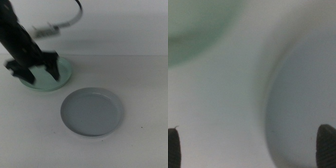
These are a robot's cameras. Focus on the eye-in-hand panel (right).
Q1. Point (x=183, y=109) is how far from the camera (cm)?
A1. 19.9

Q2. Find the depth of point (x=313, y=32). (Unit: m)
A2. 0.228

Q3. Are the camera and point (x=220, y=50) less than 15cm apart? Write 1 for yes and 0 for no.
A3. 0

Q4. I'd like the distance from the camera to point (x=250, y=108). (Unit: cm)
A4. 22.3

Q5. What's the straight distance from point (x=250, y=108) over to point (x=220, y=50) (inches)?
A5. 2.6

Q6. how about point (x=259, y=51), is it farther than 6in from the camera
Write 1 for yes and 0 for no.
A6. 1

